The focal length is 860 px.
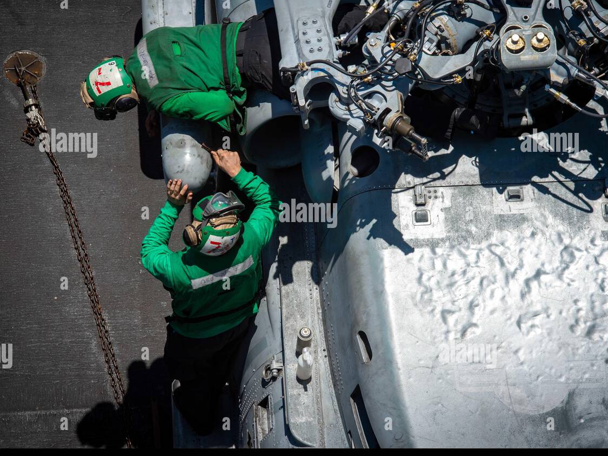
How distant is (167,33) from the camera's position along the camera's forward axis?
25.0 feet

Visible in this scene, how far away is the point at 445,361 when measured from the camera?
21.4 feet

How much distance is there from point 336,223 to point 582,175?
80.5 inches

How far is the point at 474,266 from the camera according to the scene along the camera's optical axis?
671cm

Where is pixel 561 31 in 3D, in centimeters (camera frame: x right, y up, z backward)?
(205, 157, -689)

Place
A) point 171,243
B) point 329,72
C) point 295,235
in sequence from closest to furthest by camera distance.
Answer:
point 329,72
point 295,235
point 171,243

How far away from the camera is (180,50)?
755cm

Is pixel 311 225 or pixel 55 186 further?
pixel 55 186

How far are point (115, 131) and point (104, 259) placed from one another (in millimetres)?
1538

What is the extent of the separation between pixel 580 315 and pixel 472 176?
1.39 m

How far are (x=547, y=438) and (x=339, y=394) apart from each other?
1.79 m

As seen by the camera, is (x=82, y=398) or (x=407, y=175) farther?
(x=82, y=398)

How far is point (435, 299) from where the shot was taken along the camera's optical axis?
6.66 metres

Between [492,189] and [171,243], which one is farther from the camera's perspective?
[171,243]

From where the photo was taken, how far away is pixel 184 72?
7.46 metres

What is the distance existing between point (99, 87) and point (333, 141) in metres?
2.08

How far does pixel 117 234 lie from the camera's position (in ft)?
31.1

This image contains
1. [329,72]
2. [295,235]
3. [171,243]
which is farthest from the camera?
[171,243]

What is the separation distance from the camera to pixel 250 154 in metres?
7.89

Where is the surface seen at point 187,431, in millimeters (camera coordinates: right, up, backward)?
(-1115, -1943, -8215)

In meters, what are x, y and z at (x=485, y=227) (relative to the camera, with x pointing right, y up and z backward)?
(1.44, 0.01, -6.83)

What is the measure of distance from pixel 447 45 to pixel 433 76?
1.16 ft

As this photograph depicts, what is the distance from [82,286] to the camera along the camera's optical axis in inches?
366
